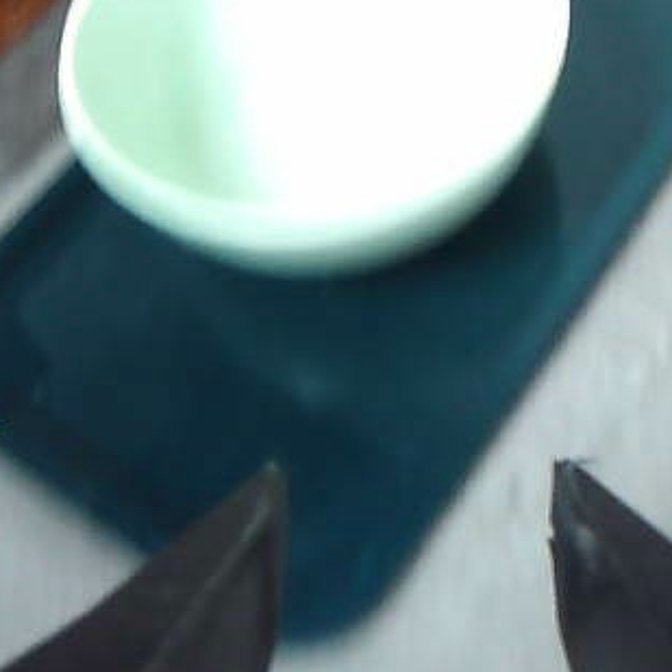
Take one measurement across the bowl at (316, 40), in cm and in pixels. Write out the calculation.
Physical span ≈ 12.9 cm
Edges: (61, 54), (562, 54)
Span in pixels = 562 - 61 = 501 px
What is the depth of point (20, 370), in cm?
28.4
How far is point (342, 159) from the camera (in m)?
0.301
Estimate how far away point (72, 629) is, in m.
0.085
